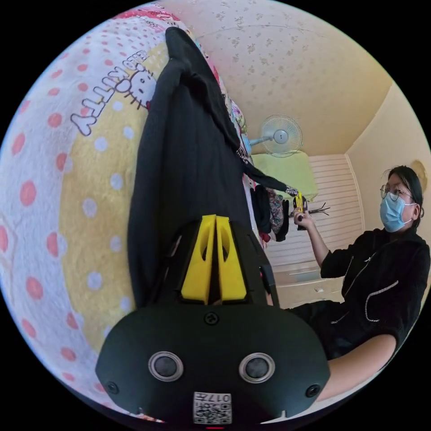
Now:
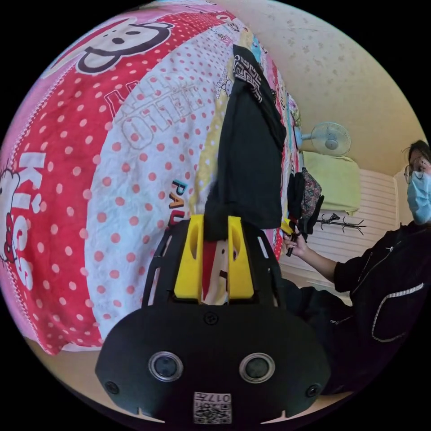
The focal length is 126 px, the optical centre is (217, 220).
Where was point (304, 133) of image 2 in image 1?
[252, 139]
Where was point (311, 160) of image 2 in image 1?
[261, 162]
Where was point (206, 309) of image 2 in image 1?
on the gripper
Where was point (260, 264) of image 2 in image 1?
on the gripper
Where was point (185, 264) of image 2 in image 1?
moved
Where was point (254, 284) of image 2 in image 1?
on the gripper
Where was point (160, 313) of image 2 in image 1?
on the gripper
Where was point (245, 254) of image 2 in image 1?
moved
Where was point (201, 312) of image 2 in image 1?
on the gripper
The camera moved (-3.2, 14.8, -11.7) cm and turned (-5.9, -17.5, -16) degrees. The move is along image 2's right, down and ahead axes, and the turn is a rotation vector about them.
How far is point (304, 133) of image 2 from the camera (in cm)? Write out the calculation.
Match in image 1: (252, 139)
Lens distortion: too large to triangulate
Estimated depth ≈ 102.6 cm
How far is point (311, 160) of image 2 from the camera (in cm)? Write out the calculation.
Match in image 1: (261, 162)
Lens distortion: too large to triangulate
Estimated depth ≈ 163.5 cm
